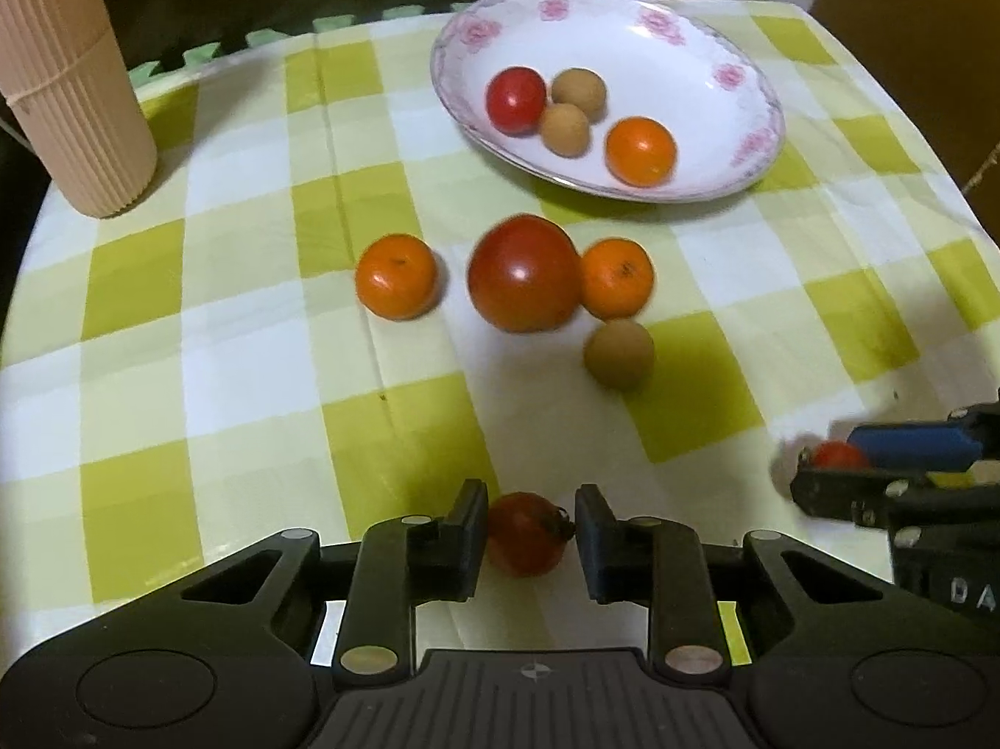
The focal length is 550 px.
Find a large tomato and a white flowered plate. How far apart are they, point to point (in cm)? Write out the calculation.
Large tomato: pixel (526, 266), depth ~ 18.9 cm
White flowered plate: pixel (668, 68), depth ~ 28.6 cm
Difference in the image plane ~ 16.7 cm
Depth difference = 28.6 - 18.9 = 9.7 cm
Total distance = sqrt(difference in the image plane**2 + depth difference**2) = sqrt(16.7**2 + 9.7**2) = 19.3 cm
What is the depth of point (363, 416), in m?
0.19
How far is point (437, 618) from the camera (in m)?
0.17
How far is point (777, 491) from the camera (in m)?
0.20
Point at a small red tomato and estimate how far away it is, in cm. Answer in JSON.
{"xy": [518, 94], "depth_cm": 23.1}
